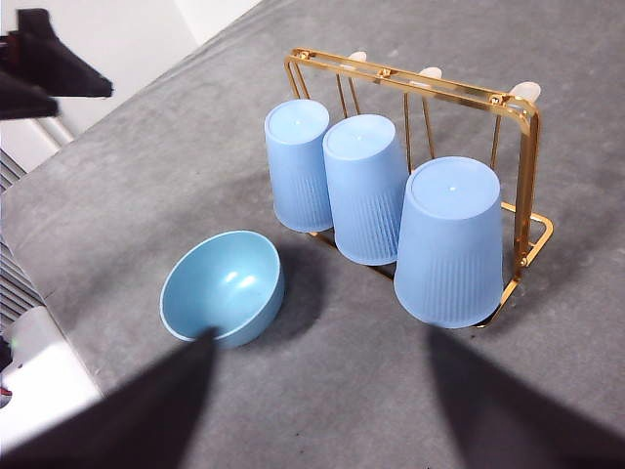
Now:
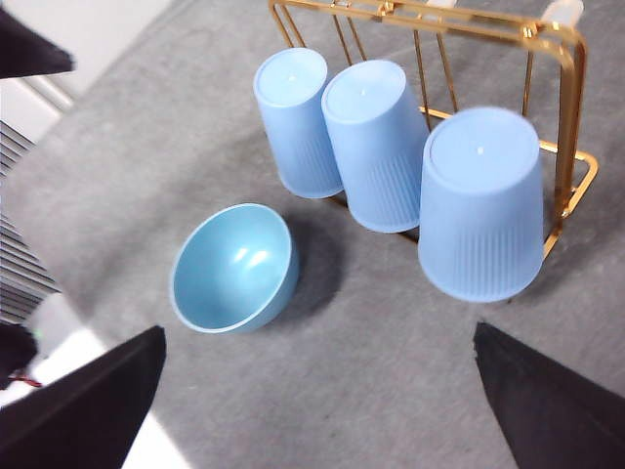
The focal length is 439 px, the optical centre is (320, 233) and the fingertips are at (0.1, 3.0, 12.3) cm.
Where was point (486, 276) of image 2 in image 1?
[452, 301]
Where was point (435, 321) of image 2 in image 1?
[405, 351]
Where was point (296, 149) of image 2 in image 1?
[294, 182]
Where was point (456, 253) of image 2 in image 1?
[428, 275]
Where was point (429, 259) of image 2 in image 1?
[403, 284]
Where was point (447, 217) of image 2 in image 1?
[422, 241]
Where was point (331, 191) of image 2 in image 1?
[320, 226]
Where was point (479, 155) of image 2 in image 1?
[452, 191]
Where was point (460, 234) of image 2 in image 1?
[432, 258]
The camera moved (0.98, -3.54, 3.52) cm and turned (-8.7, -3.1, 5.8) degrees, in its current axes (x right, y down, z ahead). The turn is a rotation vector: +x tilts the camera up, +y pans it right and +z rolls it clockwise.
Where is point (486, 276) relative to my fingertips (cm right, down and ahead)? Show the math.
Match in image 1: (452, 301)
Lens distortion: small
Corrected for the turn = (452, 301) rotated by (8.7, 3.1, -5.8) degrees = (480, 220)
Parallax in y = 220 - 276 = -56 px
Pixels from centre = 220 - 233 = -13 px
Depth = (focal length · move down - pixels from centre · move ahead) / parallax = (439 · (-3.54) - (-13) · 3.52) / (-56) = (-1554.06 - (-45.76)) / (-56) = -1508.3 / (-56) = 26.9 cm
Right of the camera = (x - centre x) · depth / focal length = (486 - 320) · 26.9 / 439 = 10.2 cm
Down from the camera = (y - centre y) · depth / focal length = (276 - 233) · 26.9 / 439 = 2.6 cm
Offset = (right, down, depth) - fingertips = (10.2, 2.6, 26.9) - (0.1, 3.0, 12.3) = (10.1, -0.4, 14.6) cm
Between the fingers? no
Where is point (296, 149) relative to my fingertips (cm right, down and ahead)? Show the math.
Match in image 1: (294, 182)
Lens distortion: small
Corrected for the turn = (294, 182) rotated by (8.7, 3.1, -5.8) degrees = (309, 115)
Parallax in y = 115 - 149 = -34 px
Pixels from centre = 115 - 233 = -118 px
Depth = (focal length · move down - pixels from centre · move ahead) / parallax = (439 · (-3.54) - (-118) · 3.52) / (-34) = (-1554.06 - (-415.36)) / (-34) = -1138.7 / (-34) = 33.5 cm
Right of the camera = (x - centre x) · depth / focal length = (296 - 320) · 33.5 / 439 = -1.8 cm
Down from the camera = (y - centre y) · depth / focal length = (149 - 233) · 33.5 / 439 = -6.4 cm
Offset = (right, down, depth) - fingertips = (-1.8, -6.4, 33.5) - (0.1, 3.0, 12.3) = (-1.9, -9.4, 21.2) cm
Between the fingers? no
